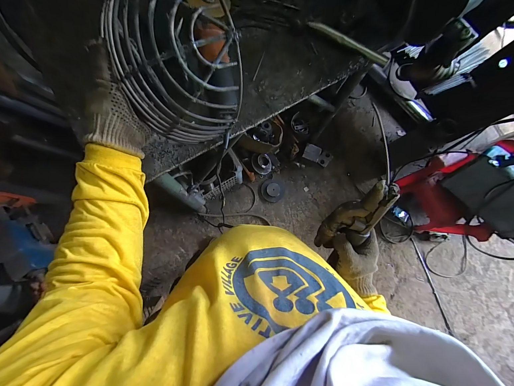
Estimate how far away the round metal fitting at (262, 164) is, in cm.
130.0
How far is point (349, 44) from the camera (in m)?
0.513
